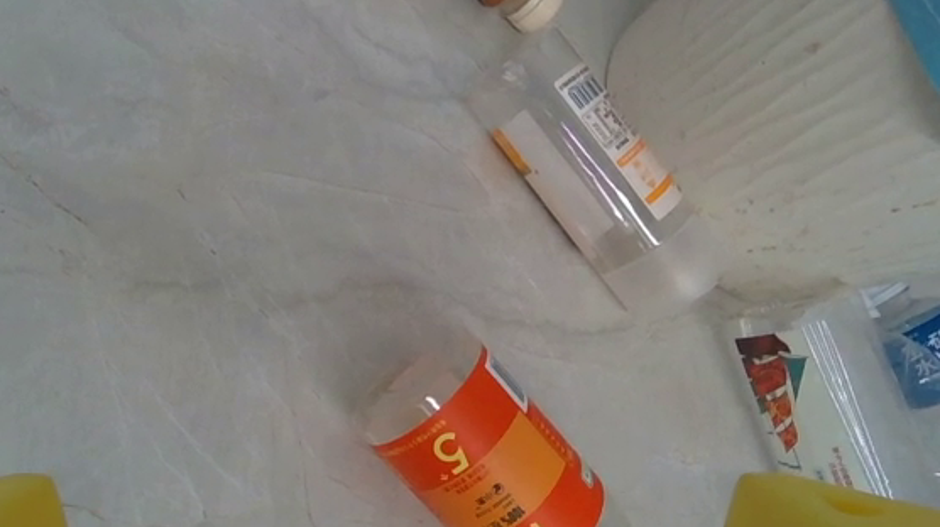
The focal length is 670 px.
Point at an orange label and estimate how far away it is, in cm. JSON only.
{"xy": [487, 463], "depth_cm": 23.1}
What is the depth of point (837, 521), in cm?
7.4
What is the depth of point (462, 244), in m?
0.33
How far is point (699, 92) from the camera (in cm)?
34.8
